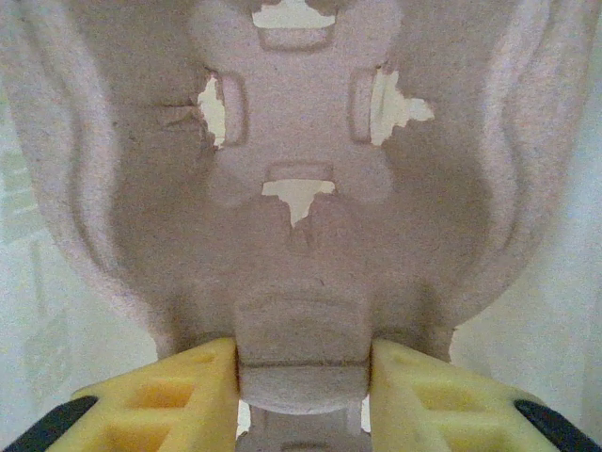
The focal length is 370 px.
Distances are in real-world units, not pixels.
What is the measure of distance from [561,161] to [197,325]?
0.088m

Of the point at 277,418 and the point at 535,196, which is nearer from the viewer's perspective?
the point at 535,196

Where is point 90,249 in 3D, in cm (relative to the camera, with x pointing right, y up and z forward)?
(-4.5, -0.5, 7.8)

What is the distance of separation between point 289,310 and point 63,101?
62 mm

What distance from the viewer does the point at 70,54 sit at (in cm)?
6.7

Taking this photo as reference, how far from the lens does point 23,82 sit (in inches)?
2.63

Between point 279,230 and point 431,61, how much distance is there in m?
0.055

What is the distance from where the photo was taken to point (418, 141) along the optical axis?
0.313 ft

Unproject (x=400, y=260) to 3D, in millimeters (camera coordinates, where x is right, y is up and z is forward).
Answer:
(26, -9, 93)

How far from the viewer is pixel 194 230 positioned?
98 mm

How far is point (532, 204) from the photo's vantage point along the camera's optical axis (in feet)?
0.248

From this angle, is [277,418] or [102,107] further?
[277,418]

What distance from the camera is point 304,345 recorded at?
0.280ft

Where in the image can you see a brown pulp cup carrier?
(301, 169)

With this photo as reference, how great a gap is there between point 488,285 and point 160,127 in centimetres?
8.4

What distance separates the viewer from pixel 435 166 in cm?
9.1

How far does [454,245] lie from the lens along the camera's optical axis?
0.087 m

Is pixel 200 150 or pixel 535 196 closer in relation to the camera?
pixel 535 196
